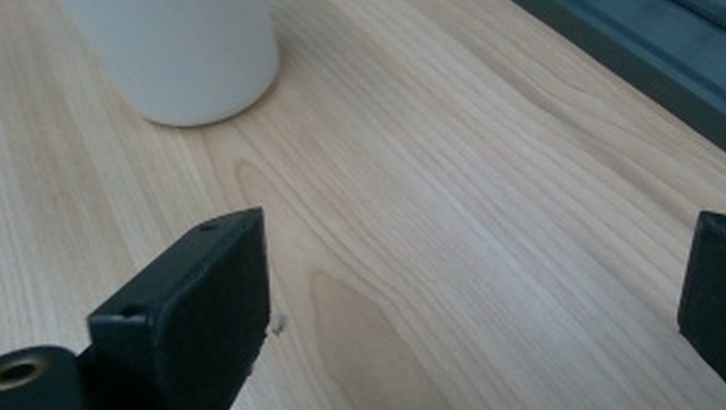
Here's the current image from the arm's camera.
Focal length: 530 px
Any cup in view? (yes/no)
Yes.
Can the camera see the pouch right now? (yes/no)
No.
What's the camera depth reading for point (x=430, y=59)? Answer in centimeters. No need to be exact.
23
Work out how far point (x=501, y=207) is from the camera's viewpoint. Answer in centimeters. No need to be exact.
18
